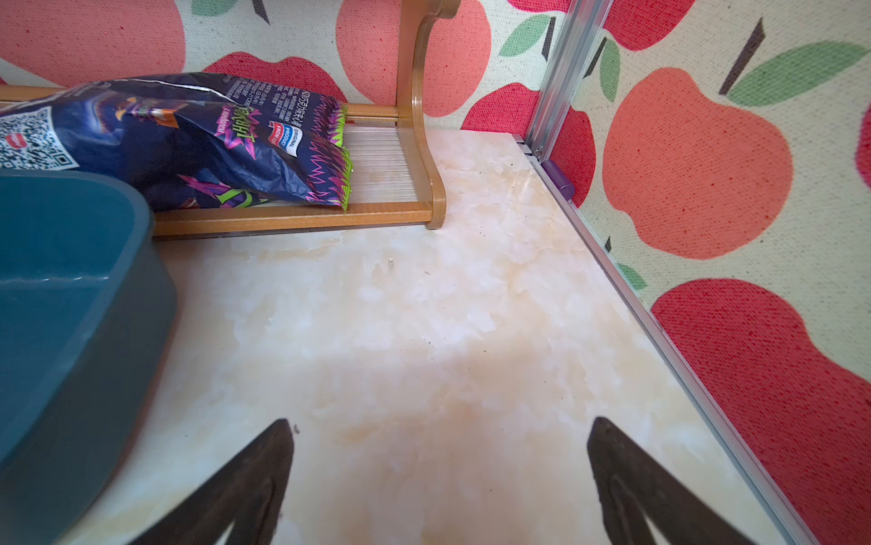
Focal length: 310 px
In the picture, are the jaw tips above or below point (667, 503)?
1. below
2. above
2

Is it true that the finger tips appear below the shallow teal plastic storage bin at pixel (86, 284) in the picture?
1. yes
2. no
1

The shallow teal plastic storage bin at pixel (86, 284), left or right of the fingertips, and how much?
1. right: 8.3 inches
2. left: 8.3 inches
2

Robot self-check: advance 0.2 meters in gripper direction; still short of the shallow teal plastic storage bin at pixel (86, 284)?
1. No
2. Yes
1

